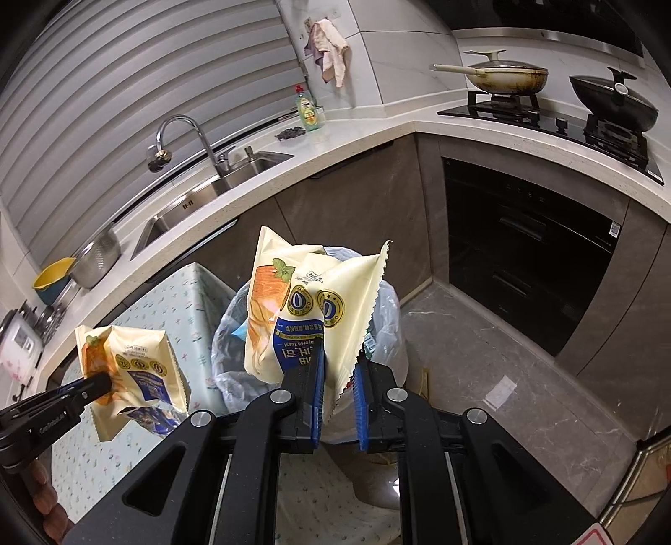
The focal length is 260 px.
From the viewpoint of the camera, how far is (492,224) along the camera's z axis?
702 millimetres

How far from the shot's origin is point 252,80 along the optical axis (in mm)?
868

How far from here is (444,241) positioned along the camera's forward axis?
97.0 cm

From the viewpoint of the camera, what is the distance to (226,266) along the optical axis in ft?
2.10

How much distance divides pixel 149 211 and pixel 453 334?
1415mm

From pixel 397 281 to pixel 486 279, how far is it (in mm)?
367

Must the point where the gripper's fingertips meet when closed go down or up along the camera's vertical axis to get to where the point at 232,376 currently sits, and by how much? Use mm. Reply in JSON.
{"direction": "down", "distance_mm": 84}

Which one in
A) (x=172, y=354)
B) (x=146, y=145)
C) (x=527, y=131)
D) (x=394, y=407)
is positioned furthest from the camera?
(x=146, y=145)

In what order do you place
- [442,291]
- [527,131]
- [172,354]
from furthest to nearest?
[442,291] → [527,131] → [172,354]

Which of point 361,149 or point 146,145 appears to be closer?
point 361,149

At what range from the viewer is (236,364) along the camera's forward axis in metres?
0.34

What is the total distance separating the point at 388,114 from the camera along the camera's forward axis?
2.537 ft

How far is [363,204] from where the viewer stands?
0.78 m

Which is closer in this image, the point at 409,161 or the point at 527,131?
the point at 527,131

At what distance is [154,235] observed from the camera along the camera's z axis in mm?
779

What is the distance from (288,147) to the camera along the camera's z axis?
825mm

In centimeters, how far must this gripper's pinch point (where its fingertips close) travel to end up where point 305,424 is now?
6.3

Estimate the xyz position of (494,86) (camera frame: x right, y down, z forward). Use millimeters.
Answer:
(485, -605, 520)

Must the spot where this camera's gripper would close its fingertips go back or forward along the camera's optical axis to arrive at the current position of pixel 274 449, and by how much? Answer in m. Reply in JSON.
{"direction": "back", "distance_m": 0.073}

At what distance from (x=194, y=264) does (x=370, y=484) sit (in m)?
0.87

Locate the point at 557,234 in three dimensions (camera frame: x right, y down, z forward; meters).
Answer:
(0.583, -0.125, 0.497)

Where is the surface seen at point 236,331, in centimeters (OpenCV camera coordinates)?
(-14.8, 7.2, 35.6)

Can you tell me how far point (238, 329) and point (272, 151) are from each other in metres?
0.76

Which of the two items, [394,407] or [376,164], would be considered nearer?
[394,407]

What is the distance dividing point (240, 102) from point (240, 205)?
0.73 m

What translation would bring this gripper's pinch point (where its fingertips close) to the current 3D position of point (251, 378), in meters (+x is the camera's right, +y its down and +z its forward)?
(-0.115, 0.092, 0.189)

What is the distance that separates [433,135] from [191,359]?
2.756ft
